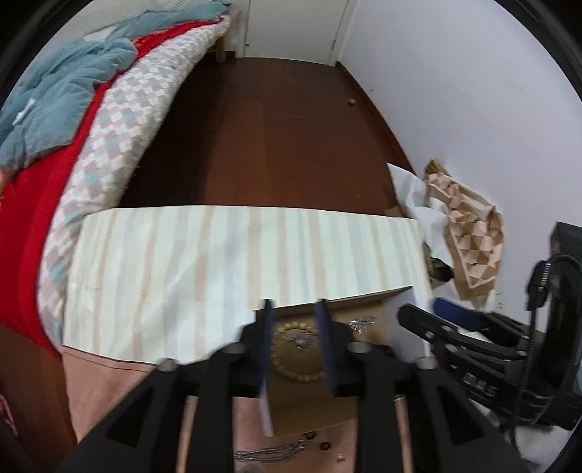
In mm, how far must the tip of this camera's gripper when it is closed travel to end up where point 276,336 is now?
133

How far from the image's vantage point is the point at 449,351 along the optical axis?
9.1 centimetres

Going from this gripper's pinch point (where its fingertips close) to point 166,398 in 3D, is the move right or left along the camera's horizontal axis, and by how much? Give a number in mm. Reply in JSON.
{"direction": "left", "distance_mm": 41}

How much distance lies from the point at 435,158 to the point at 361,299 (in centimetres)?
85.3

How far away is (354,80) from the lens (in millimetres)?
1398

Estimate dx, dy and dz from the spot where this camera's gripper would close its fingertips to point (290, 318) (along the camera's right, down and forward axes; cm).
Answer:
(-0.3, 4.9, 12.3)

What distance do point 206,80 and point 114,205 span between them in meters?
1.453

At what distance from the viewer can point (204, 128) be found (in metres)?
0.970

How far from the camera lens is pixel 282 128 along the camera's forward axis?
106.4 centimetres

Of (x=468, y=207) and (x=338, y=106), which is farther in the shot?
(x=338, y=106)

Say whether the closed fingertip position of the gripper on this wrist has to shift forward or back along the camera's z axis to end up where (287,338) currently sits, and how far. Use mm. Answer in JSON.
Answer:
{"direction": "forward", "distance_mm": 114}

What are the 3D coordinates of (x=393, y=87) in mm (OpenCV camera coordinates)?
(611, -973, 1000)

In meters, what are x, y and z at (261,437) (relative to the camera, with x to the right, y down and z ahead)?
(-0.036, 0.224, 0.190)

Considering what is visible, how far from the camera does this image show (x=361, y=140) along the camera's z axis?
3.754 feet

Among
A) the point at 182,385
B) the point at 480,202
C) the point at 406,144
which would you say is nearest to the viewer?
the point at 182,385

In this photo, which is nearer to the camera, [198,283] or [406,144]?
[198,283]

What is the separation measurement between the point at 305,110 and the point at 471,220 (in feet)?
3.543

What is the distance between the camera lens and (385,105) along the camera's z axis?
112.7 centimetres

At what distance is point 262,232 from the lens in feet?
0.968

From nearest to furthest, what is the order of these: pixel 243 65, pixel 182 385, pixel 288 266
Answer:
pixel 182 385, pixel 288 266, pixel 243 65

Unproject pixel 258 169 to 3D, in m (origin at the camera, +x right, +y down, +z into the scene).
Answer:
(-0.149, -0.338, 0.921)

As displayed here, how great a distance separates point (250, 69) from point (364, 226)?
1.760 meters

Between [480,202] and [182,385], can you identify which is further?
[480,202]

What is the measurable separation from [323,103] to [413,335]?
1.475 meters

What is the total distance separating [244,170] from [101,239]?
0.740 meters

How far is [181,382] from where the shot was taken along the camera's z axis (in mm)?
66

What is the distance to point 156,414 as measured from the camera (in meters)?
0.044
